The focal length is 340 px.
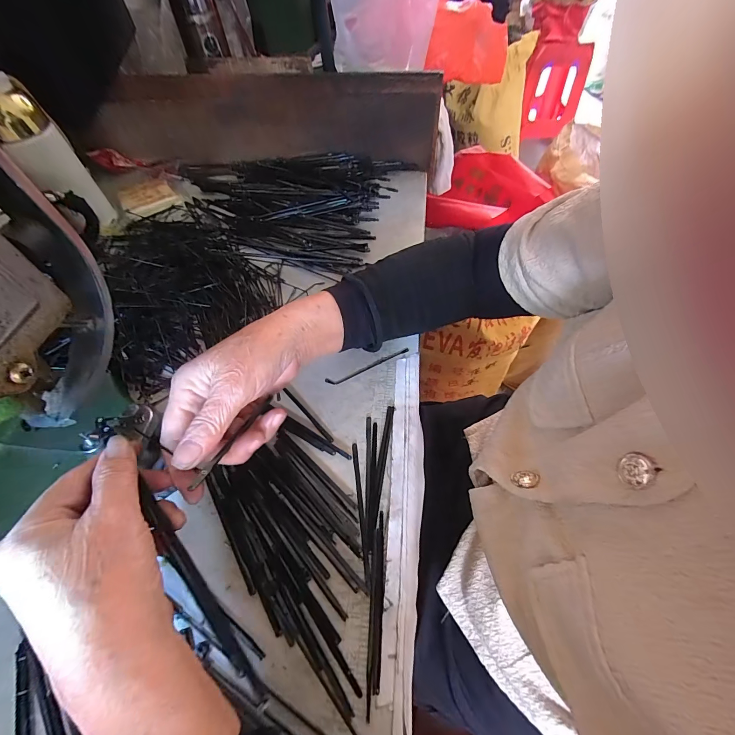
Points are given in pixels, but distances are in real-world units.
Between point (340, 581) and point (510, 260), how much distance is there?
0.272 m

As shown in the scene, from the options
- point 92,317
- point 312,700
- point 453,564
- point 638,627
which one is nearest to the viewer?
point 638,627

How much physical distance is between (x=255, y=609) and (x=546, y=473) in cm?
21.2

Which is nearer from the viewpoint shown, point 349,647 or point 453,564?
point 349,647

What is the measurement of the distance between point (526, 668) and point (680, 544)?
0.201 meters

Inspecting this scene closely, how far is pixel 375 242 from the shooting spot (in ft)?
1.421

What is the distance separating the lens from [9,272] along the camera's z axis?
0.492 feet

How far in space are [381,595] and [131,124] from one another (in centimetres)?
70.3

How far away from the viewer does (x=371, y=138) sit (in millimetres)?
536

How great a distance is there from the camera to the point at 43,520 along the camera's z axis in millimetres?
164

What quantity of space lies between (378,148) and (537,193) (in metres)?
0.347

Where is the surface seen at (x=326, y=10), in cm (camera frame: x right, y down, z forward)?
(-9.7, -84.1, 79.4)

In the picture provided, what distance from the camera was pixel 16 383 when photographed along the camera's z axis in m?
0.156

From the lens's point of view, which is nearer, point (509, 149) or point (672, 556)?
point (672, 556)

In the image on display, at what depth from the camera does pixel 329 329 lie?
0.892 feet

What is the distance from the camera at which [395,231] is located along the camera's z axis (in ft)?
1.467

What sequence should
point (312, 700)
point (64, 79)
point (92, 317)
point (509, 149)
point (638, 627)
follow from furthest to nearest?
point (509, 149)
point (64, 79)
point (92, 317)
point (312, 700)
point (638, 627)

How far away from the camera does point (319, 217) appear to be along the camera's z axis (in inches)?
17.68

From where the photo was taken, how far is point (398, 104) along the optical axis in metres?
0.492

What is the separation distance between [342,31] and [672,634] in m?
0.642

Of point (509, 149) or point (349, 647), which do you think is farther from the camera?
point (509, 149)

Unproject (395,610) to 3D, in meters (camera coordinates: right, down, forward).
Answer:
(0.018, 0.154, 0.214)

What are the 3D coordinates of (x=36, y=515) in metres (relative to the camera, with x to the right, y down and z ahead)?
(-0.163, 0.073, 0.166)
